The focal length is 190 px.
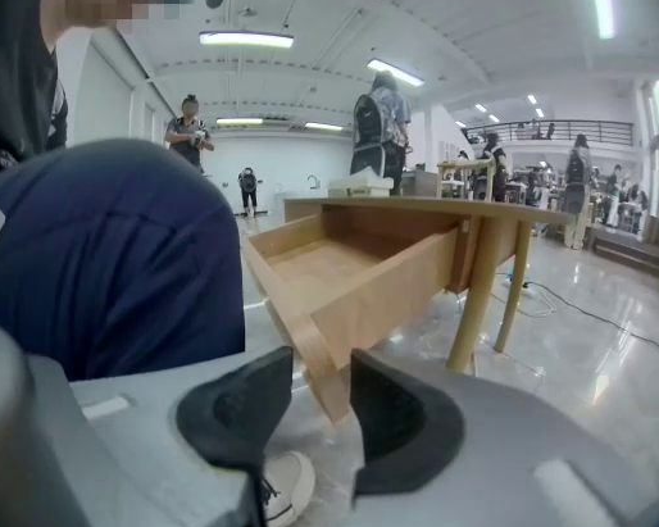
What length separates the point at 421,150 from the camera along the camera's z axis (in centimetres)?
455.9

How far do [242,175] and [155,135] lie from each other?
235.0cm

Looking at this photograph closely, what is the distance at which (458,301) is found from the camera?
2.938 ft

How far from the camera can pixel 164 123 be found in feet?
9.046

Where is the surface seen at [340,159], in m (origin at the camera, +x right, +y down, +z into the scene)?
(0.391, -3.531, 6.070)

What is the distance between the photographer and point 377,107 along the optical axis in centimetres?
121.4

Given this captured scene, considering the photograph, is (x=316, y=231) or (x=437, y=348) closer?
(x=316, y=231)

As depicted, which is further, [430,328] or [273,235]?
[430,328]

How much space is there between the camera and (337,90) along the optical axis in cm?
341.9

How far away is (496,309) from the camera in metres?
0.740

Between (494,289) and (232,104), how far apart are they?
19.144 feet

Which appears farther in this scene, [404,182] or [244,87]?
[244,87]

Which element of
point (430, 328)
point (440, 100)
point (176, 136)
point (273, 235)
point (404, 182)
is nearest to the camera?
point (273, 235)

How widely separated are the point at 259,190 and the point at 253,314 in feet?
18.457

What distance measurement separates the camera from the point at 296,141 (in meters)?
5.418

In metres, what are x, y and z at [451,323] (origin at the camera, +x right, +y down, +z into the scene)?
(0.523, 0.261, 0.742)

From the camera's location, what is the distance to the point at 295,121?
4.686 metres

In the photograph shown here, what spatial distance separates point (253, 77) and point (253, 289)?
4194mm

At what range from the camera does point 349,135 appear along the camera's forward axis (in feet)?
19.043

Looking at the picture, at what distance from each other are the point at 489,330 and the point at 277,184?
613.4 centimetres

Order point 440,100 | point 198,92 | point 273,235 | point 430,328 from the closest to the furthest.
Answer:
point 273,235 → point 430,328 → point 198,92 → point 440,100

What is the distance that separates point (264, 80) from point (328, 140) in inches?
126.67

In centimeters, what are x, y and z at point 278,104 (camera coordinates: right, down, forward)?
(-125.9, -401.9, 392.4)
